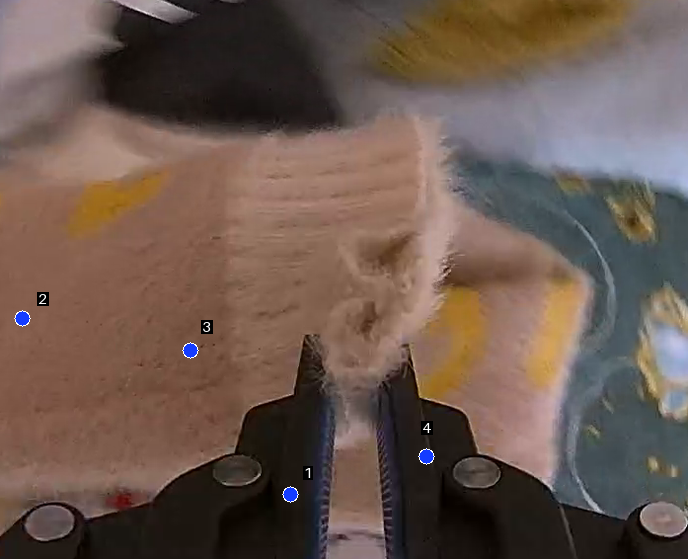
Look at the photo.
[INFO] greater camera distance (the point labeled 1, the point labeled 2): The point labeled 2
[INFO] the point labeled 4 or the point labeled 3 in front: The point labeled 4
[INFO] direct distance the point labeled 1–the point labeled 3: 7.6 cm
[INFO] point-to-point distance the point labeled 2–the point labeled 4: 13.0 cm
